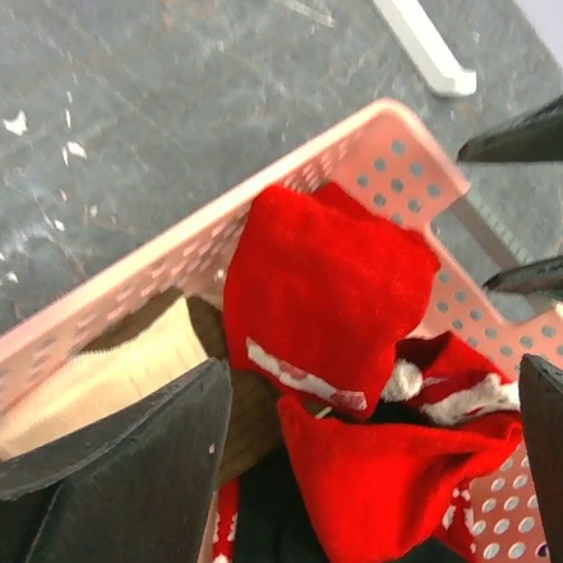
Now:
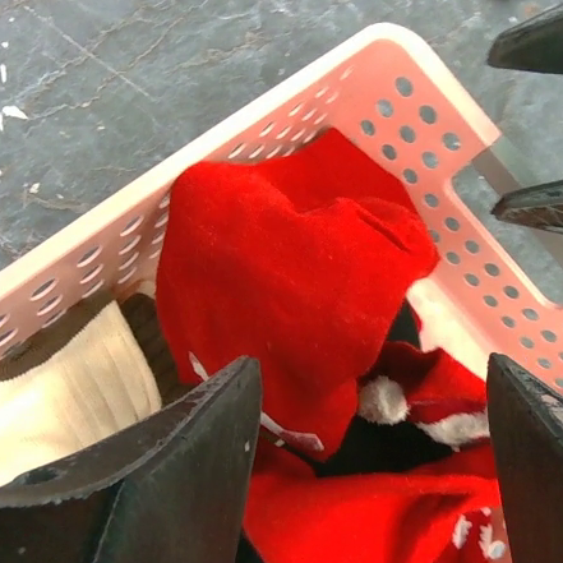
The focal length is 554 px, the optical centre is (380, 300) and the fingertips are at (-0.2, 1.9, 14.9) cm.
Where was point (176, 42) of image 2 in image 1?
[203, 108]
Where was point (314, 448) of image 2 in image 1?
[358, 408]
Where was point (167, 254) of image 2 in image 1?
[247, 252]
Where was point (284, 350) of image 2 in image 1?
[347, 319]
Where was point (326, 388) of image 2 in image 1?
[378, 351]
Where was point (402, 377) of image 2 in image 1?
[417, 359]
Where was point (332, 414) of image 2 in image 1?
[377, 376]
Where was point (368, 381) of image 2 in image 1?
[396, 358]
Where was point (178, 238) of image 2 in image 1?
[259, 238]
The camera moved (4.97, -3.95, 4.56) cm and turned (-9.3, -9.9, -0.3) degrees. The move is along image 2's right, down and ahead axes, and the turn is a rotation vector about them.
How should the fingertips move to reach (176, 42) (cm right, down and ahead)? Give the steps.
Same point in image 1: (203, 108)
Lens distortion: small
Corrected for the turn = (203, 108) rotated by (9.3, 9.9, 0.3) degrees = (297, 10)
Parallax in x = 297 - 176 = 121 px
Pixels from centre = 297 - 380 = -83 px
Depth = (focal length * move right - pixels from centre * move ahead) / parallax = (554 * 4.97 - (-83) * 4.56) / 121 = (2753.38 - (-378.48)) / 121 = 3131.86 / 121 = 25.9 cm
Right of the camera: about -9.6 cm
Down from the camera: about -12.2 cm
Offset = (right, down, depth) - fingertips = (-9.6, -12.2, 25.9) - (-0.2, 1.9, 14.9) = (-9.4, -14.1, 11.0) cm
Would closing now pinch that exact spot? no
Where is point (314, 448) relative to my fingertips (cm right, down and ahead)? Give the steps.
Same point in image 1: (358, 408)
Lens distortion: small
Corrected for the turn = (358, 408) rotated by (9.3, 9.9, 0.3) degrees = (454, 317)
Parallax in x = 454 - 314 = 140 px
Pixels from centre = 454 - 380 = 74 px
Depth = (focal length * move right - pixels from centre * move ahead) / parallax = (554 * 4.97 - 74 * 4.56) / 140 = (2753.38 - 337.44) / 140 = 2415.94 / 140 = 17.3 cm
Right of the camera = (x - centre x) * depth / focal length = (314 - 380) * 17.3 / 554 = -2.1 cm
Down from the camera = (y - centre y) * depth / focal length = (448 - 300) * 17.3 / 554 = 4.6 cm
Offset = (right, down, depth) - fingertips = (-2.1, 4.6, 17.3) - (-0.2, 1.9, 14.9) = (-1.9, 2.7, 2.4) cm
Would closing now pinch that exact spot? no
